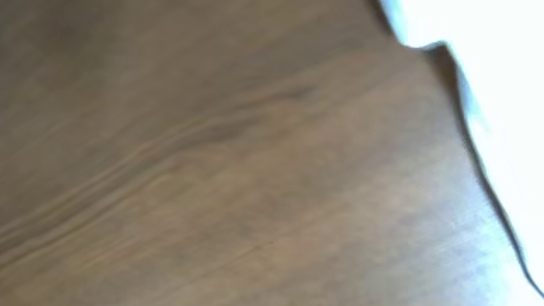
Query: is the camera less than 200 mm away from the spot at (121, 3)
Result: No.
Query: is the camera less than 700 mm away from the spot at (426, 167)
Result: Yes.
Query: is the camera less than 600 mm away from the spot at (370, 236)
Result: Yes.
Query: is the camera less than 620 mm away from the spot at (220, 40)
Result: Yes.
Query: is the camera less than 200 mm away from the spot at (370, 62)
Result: No.
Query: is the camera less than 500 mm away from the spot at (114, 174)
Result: Yes.
